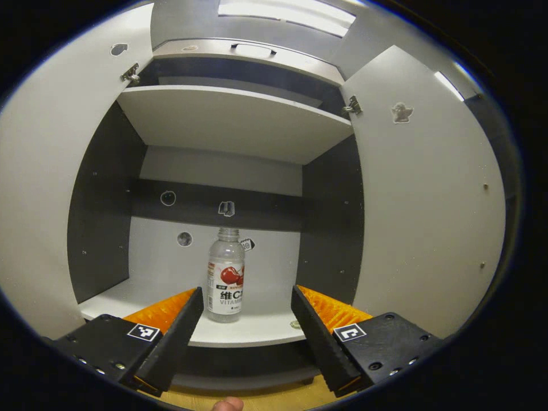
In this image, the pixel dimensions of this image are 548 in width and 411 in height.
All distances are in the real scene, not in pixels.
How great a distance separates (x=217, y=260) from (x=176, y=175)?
0.301 metres

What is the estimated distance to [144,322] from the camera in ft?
0.219

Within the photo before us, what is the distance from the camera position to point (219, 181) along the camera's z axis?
0.463 metres

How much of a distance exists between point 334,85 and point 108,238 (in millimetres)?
655

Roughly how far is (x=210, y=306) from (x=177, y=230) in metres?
0.245

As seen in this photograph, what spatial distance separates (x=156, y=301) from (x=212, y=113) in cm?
47.2

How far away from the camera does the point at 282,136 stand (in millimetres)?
388

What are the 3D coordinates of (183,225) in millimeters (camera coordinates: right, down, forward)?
(-227, 58, 417)

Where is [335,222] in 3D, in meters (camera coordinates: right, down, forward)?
(0.134, 0.041, 0.376)

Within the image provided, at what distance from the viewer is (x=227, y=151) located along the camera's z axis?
473 millimetres

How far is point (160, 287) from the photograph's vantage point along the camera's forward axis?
1.215 feet

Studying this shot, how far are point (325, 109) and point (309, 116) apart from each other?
0.160 m

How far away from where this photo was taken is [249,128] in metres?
0.361

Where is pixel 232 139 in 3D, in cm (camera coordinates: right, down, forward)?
(-9.7, -18.2, 40.7)

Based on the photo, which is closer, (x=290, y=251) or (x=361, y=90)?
(x=361, y=90)

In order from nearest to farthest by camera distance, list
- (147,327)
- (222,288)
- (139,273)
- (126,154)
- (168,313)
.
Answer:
1. (147,327)
2. (168,313)
3. (222,288)
4. (126,154)
5. (139,273)

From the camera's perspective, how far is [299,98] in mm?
415

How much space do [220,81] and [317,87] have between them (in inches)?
9.51

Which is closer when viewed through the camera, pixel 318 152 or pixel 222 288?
pixel 222 288

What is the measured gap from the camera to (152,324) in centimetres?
6.8

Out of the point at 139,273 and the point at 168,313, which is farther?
the point at 139,273

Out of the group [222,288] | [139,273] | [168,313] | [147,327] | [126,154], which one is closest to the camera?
[147,327]

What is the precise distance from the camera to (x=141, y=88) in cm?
19.3
